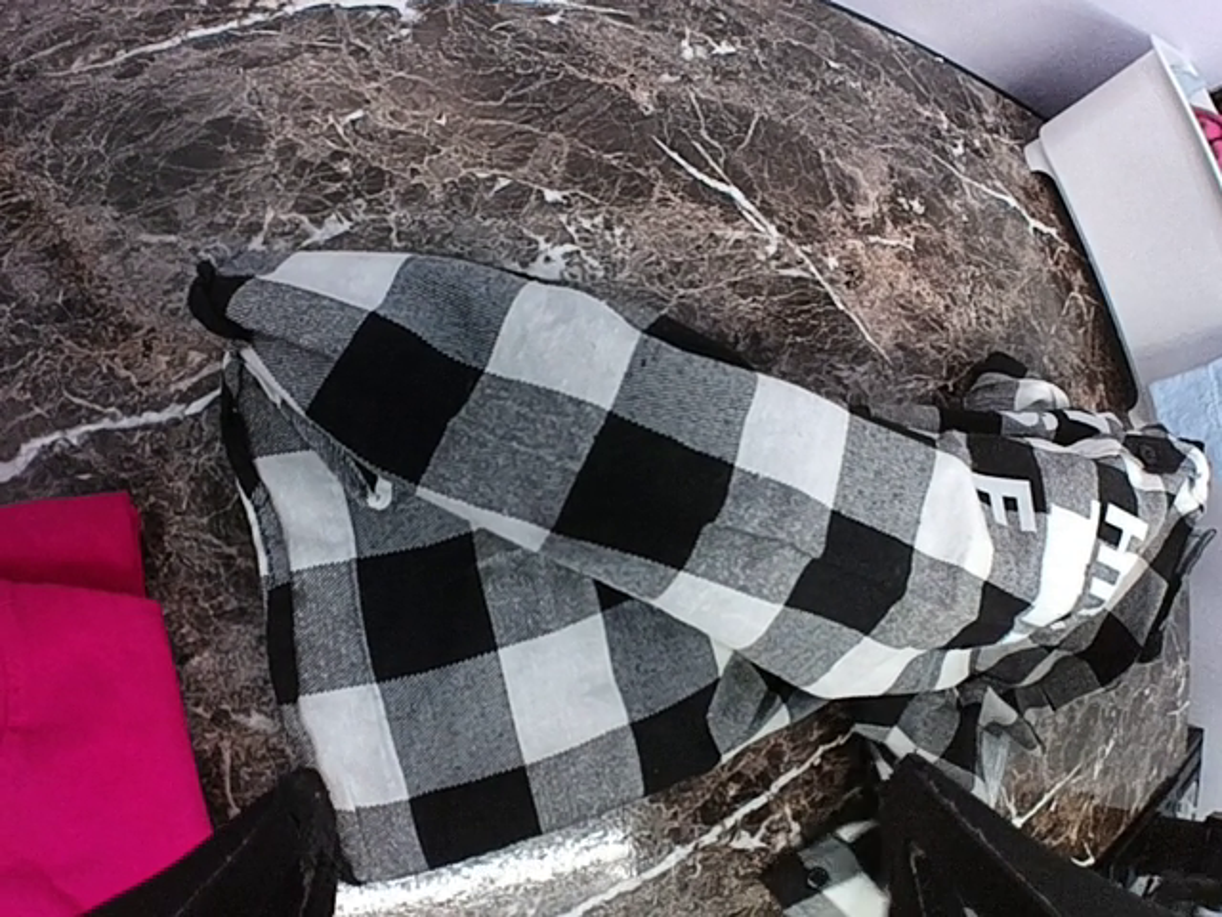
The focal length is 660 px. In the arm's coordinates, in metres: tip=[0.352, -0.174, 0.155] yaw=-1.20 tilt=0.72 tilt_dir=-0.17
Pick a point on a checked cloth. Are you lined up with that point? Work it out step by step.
Checked cloth: at (575, 480)
Going straight down, the gripper lands at: (460, 694)
Error right in the image ≈ 0.028 m
Error up in the image ≈ 0.065 m
Image right, in the arm's axes = (cos(yaw), sin(yaw)) = (cos(-1.20), sin(-1.20)) = (0.362, -0.932)
Image up, in the arm's axes = (-sin(yaw), cos(yaw)) = (0.932, 0.362)
Move = error right · image right + error up · image up = 0.028 · (0.362, -0.932) + 0.065 · (0.932, 0.362) = (0.071, -0.003) m
New position = tip + move = (0.352, -0.174) + (0.071, -0.003) = (0.423, -0.177) m
Length of the move = √(0.071² + (-0.003)²) = 0.071 m
Lined up (within 0.02 m)? 0.071 ≥ 0.02, so no
